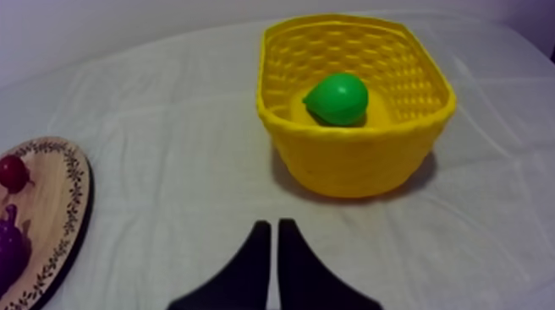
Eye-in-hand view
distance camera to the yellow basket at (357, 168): 27 cm
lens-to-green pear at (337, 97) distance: 36 cm
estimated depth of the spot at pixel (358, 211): 31 cm
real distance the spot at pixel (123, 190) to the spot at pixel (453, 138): 40 cm
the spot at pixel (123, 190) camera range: 34 cm
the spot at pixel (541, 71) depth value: 47 cm
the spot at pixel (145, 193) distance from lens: 34 cm
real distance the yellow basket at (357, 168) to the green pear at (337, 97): 12 cm
